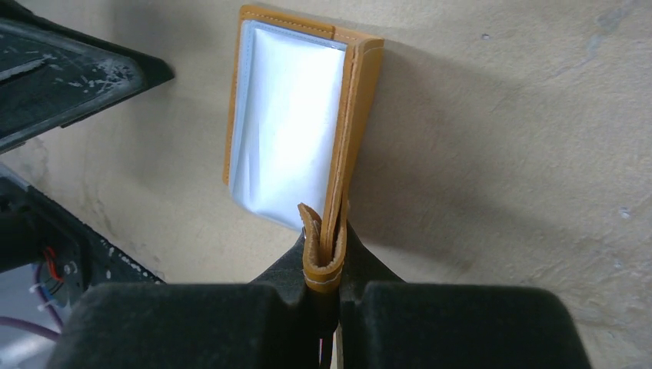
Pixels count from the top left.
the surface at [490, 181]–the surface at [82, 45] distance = 18 centimeters
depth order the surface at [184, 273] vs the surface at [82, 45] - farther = The surface at [184, 273]
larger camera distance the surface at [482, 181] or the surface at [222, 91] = The surface at [222, 91]
